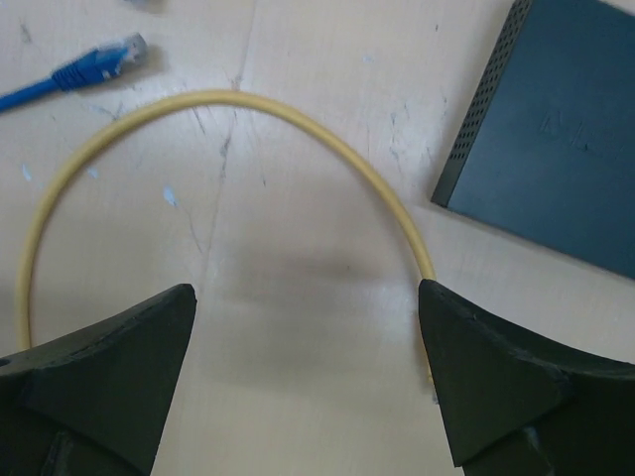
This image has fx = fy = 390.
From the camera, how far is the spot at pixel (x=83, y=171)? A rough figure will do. 19 cm
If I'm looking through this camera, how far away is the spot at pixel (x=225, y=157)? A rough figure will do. 19 cm
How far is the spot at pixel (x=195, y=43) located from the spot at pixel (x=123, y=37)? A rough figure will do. 3 cm
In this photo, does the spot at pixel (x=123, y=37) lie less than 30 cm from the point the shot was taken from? yes
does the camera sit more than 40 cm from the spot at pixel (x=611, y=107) no
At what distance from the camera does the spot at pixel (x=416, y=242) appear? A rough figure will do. 20 cm
